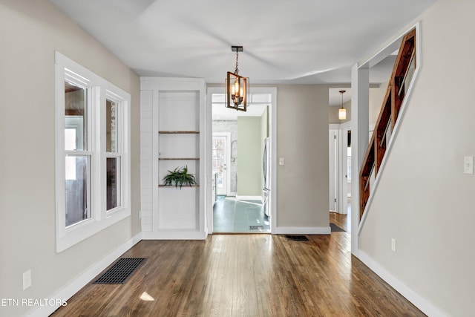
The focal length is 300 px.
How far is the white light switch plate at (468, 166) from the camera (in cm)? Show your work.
Opposite edges: (468, 155), (468, 174)
Actual span ~ 12.9 cm
Apparent span = 174 - 155 = 19 px
Depth = focal length * actual span / apparent span = 300 * 12.9 / 19 = 203.7 cm
